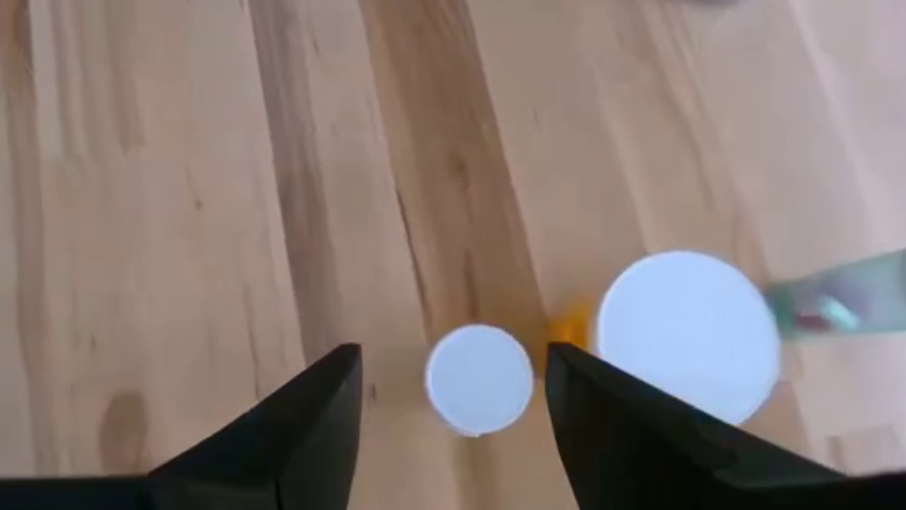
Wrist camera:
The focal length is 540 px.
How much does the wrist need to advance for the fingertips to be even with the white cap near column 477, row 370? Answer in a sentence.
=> Ignoring sideways offset, the white cap near column 477, row 370 is ahead of the fingertips along the tool axis by 18 mm.
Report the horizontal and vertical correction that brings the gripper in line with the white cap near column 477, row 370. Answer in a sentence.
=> Pointing the fingers straight at the white cap near column 477, row 370 calls for a shift of 6 mm to the right and 13 mm down.
